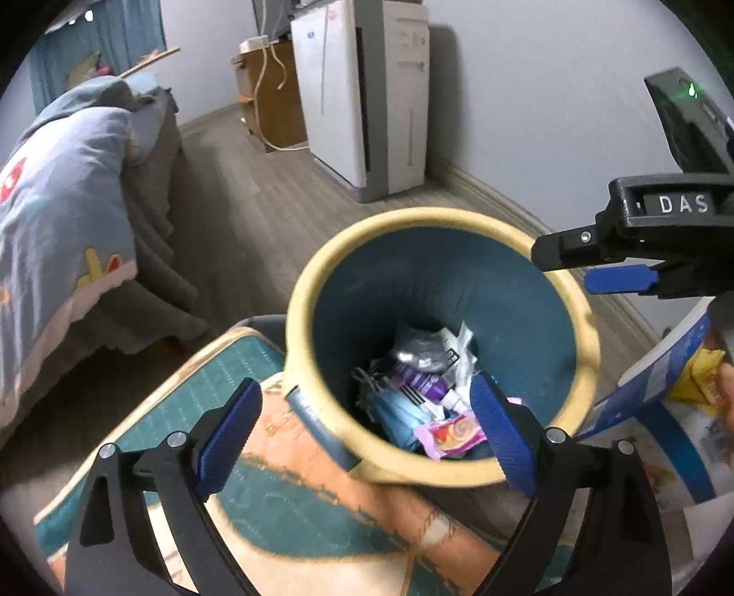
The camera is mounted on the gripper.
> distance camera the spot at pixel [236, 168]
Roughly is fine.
101 centimetres
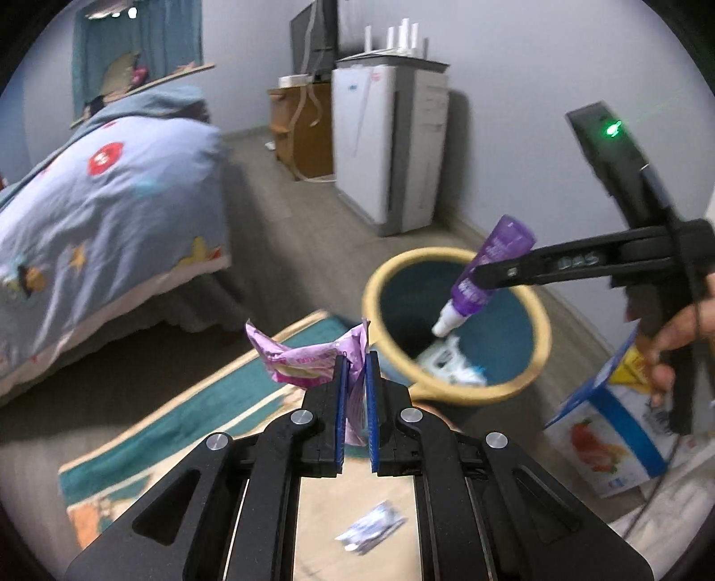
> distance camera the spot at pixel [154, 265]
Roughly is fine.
31 centimetres
